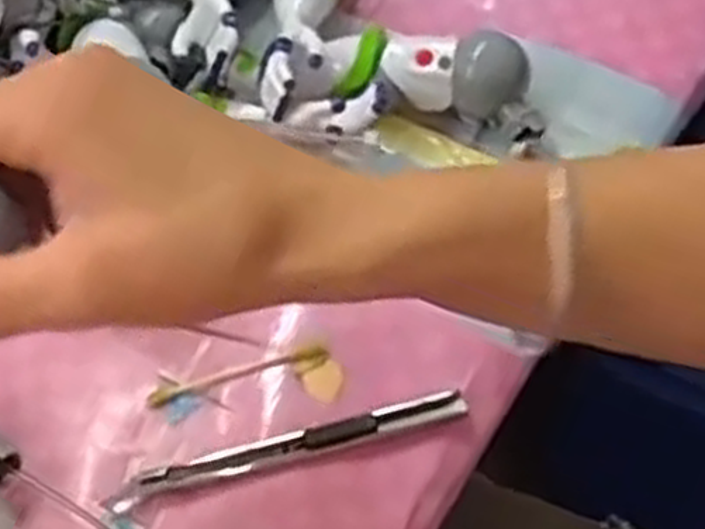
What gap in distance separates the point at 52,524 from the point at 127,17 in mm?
218

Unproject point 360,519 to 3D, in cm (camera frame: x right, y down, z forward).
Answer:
(0.3, 9.4, 40.5)

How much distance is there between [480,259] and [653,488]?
0.65 metres

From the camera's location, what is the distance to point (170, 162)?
0.904 ft

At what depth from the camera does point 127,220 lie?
26.6cm

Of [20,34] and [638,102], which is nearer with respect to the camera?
[20,34]

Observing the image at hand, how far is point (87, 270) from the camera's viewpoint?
0.870ft

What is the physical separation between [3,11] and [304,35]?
125mm

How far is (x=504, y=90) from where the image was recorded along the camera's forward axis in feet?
1.61

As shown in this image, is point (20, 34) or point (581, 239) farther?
point (20, 34)

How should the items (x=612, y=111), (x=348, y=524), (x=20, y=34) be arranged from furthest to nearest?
(x=612, y=111) > (x=20, y=34) > (x=348, y=524)

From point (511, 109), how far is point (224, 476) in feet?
0.65

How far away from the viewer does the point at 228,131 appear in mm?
292

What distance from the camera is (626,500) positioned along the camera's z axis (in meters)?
0.91

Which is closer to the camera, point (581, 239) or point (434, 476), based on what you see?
point (581, 239)

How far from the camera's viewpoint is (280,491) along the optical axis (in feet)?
1.33

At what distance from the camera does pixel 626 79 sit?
0.51 meters

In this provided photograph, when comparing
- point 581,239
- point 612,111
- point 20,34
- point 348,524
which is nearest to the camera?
point 581,239

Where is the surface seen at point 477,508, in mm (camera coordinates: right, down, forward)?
(76, 149, 683)

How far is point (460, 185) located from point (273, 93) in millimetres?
171

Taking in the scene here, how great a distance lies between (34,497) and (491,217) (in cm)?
21.1

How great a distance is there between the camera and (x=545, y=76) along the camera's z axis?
50.4 cm

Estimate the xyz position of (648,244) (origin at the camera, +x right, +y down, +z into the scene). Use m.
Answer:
(0.081, -0.005, 0.319)
